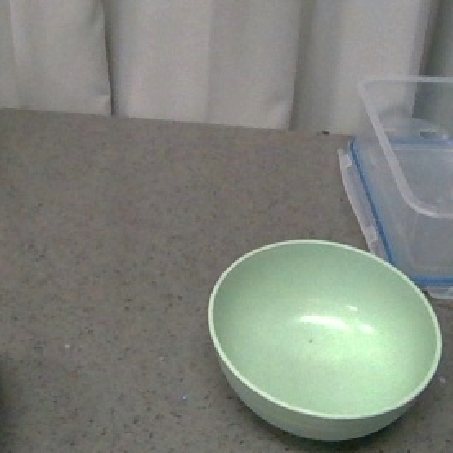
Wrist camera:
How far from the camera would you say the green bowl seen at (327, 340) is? 42.9cm
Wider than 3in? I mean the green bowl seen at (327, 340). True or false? true
